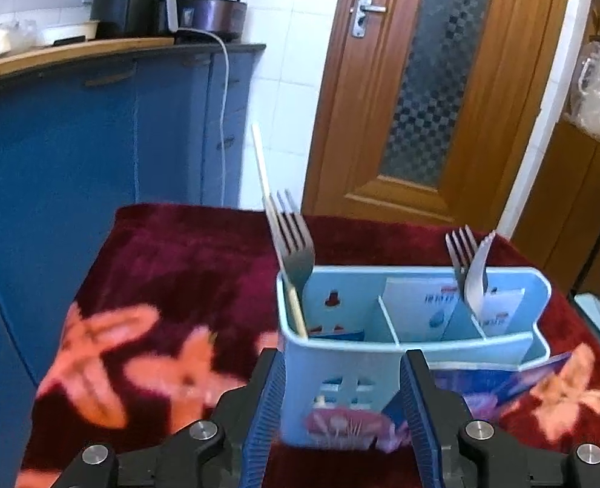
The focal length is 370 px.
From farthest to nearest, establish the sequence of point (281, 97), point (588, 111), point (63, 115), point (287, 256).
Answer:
point (281, 97) → point (588, 111) → point (63, 115) → point (287, 256)

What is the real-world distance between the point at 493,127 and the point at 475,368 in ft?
4.650

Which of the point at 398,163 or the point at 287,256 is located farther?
the point at 398,163

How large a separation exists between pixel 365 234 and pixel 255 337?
0.238 metres

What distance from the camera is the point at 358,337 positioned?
0.819 feet

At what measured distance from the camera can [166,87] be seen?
868 mm

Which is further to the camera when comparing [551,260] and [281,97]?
[281,97]

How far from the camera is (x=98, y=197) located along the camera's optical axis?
2.392 ft

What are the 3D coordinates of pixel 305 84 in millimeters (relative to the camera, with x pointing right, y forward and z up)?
(9, 1410, 639)

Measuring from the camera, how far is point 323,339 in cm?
24.7

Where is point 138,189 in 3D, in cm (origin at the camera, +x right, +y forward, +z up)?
(-41.3, 88.7, 14.0)

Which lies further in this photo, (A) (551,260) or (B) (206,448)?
(A) (551,260)

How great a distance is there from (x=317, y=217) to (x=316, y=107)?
1061 millimetres

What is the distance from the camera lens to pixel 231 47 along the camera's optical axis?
1.112 meters

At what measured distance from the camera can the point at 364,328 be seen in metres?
0.246

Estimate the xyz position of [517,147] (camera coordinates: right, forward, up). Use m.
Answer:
(0.871, 1.298, 0.405)

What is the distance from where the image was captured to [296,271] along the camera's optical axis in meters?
0.212

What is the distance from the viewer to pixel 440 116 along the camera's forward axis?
1.335 meters

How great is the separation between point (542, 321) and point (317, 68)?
1.292 meters

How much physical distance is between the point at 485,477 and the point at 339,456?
19.2 centimetres

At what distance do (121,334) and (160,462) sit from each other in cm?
24.9

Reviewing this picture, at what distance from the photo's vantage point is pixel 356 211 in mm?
1582

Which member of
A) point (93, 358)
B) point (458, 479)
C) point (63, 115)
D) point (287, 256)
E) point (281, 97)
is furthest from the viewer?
point (281, 97)
